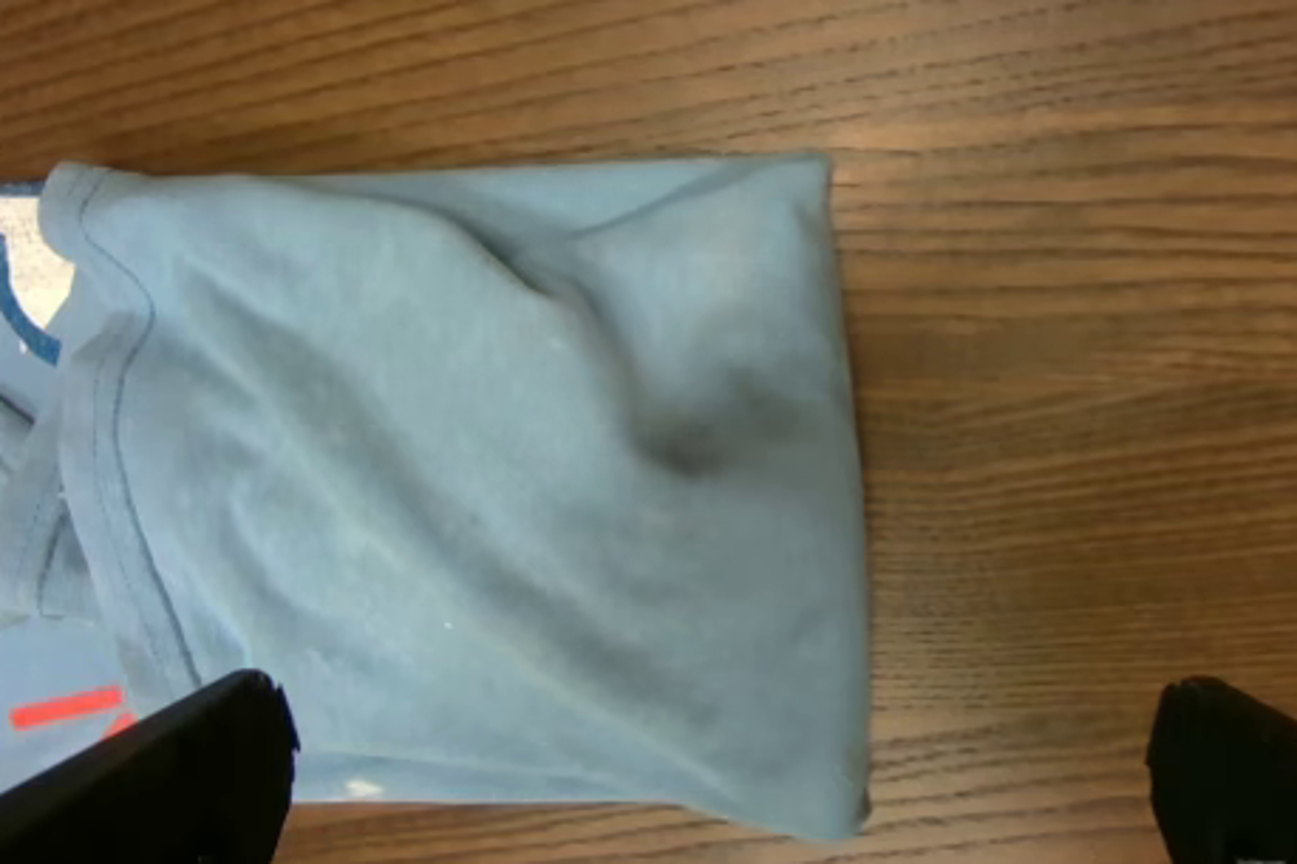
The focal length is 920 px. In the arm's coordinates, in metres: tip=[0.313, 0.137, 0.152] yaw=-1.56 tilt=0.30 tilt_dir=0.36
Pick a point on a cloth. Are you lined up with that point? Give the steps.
Cloth: pixel (440, 446)
Going straight down, the gripper lands at: (784, 426)
Offset right in the image ≈ -0.097 m
Offset up in the image ≈ -0.007 m
Image right, in the arm's axes = (cos(yaw), sin(yaw)) = (cos(-1.56), sin(-1.56)) = (0.011, -1.000)
Image up, in the arm's axes = (-sin(yaw), cos(yaw)) = (1.000, 0.011)
Move = offset right · image right + offset up · image up = -0.097 · (0.011, -1.000) + (-0.007) · (1.000, 0.011) = (-0.008, 0.097) m
Target = tip + move = (0.313, 0.137) + (-0.008, 0.097) = (0.305, 0.234) m
Length of the move = √((-0.008)² + 0.097²) = 0.097 m
Lined up (within 0.02 m)? 0.097 ≥ 0.02, so no
